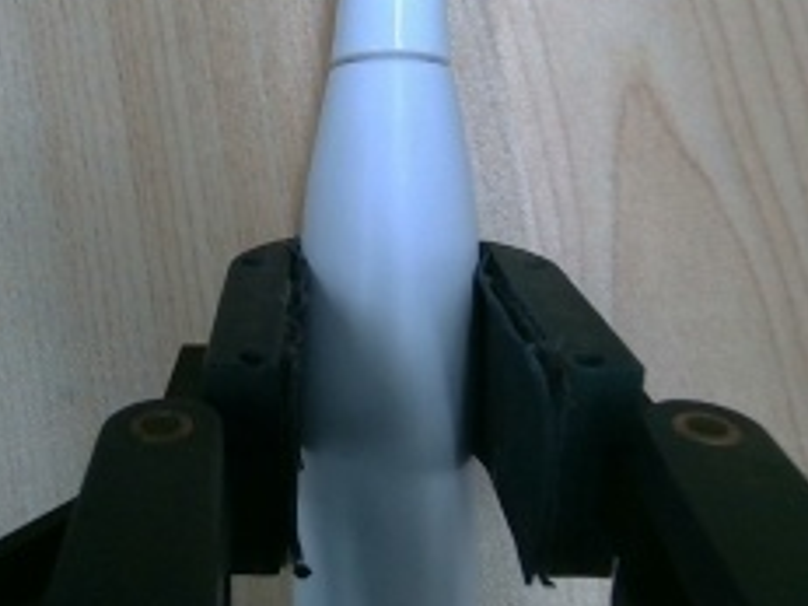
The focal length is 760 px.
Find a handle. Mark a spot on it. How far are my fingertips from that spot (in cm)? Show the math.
Where the fingertips would meet: pixel (380, 313), depth: about 11.2 cm
Handle: pixel (390, 306), depth: about 8.9 cm
Ahead = object depth - fingertip depth = 8.9 - 11.2 = -2.3 cm
Right of the fingertips: about -0.1 cm
Down from the fingertips: about -0.3 cm
Total distance = sqrt(ahead^2 + right^2 + down^2) = sqrt((-2.3)^2 + (-0.1)^2 + (-0.3)^2) = 2.3 cm
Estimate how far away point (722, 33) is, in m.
0.113
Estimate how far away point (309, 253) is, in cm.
9.4
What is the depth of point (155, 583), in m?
0.053
